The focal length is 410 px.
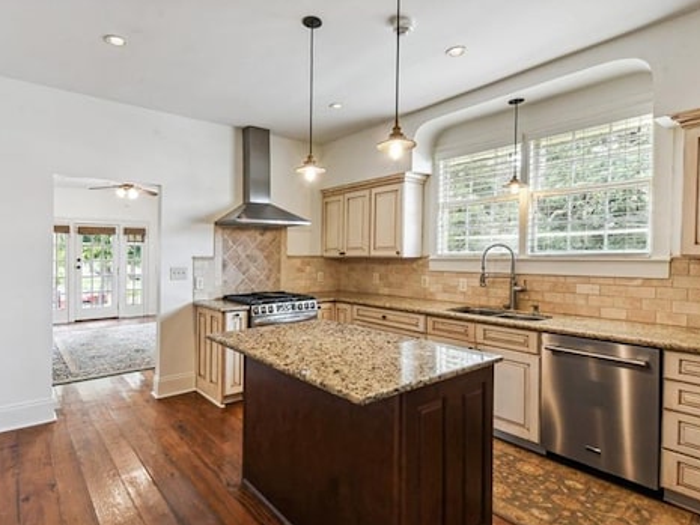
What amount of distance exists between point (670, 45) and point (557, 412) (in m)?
2.36

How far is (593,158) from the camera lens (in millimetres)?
3342

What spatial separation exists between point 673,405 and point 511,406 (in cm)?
94

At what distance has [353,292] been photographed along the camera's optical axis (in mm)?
5133

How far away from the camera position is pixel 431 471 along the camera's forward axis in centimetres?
167

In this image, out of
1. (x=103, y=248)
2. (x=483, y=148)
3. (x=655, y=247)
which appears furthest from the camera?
(x=103, y=248)

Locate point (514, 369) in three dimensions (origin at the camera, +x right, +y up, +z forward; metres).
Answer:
(1.15, -0.76, 3.04)

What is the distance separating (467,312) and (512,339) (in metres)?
0.72

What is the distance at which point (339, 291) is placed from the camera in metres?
5.37

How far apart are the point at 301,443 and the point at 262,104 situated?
9.77 feet

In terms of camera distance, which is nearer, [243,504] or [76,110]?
[243,504]

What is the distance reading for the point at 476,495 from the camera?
1.90 meters

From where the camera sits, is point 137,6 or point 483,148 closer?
point 137,6

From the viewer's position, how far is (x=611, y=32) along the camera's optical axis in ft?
8.90

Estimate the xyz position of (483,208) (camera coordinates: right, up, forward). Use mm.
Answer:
(1241, 516, 3990)

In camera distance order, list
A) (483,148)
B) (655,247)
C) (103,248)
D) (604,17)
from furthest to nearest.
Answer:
(103,248), (483,148), (655,247), (604,17)

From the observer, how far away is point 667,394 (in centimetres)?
243

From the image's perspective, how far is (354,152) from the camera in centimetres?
474

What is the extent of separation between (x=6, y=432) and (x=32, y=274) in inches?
48.9

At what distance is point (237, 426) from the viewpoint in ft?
10.7

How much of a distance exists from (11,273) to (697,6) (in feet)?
16.2

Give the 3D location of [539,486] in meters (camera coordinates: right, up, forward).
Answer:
(1.12, -1.34, 2.59)

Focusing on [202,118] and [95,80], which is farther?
[202,118]
